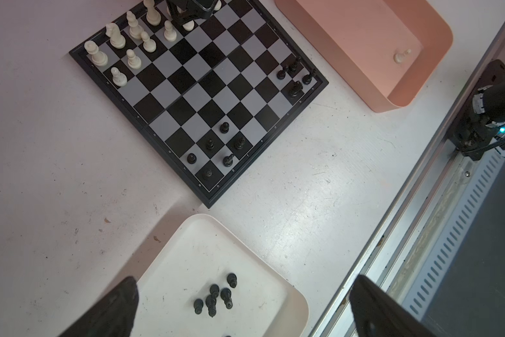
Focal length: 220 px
(1) wrist view, how much up or down to line the jaws with the white tray seen at column 175, row 335? Reply in plain English.
Solution: Jog 20.3 cm down.
(2) how far ahead of the gripper tips is the chessboard seen at column 205, row 82 along its axis
Reply in plain English.
Solution: Estimated 25.0 cm.
(3) If I want the jaws centered on the chessboard seen at column 205, row 82 vertically in the wrist view, how far up or down do I go? Reply in plain English.
Solution: A correction of 5.2 cm up.
(4) How far in front of the tool tip does the white tray seen at column 175, row 335 sit along the gripper's axis, ignoring sideways offset? Reply in plain English.
Solution: 9.0 cm from the fingertips.
